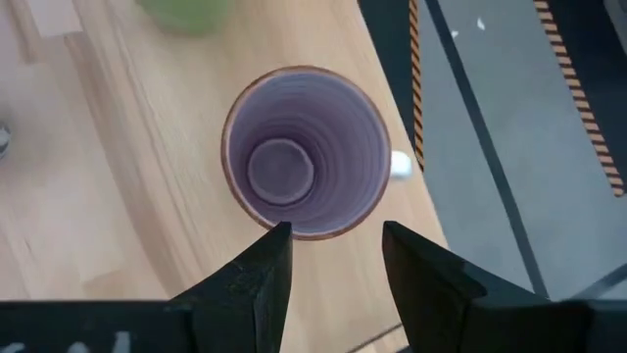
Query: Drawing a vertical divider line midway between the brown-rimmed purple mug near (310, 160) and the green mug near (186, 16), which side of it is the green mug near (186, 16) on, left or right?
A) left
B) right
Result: A
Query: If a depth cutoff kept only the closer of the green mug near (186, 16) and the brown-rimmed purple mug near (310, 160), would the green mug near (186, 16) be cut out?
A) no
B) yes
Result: B
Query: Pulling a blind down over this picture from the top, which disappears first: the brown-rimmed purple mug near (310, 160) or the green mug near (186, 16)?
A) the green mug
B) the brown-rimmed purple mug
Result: A
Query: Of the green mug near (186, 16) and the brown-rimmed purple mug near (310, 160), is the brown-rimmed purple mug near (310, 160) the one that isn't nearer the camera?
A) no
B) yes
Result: A
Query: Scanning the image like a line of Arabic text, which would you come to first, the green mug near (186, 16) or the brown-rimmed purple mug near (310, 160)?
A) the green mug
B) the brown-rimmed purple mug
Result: B
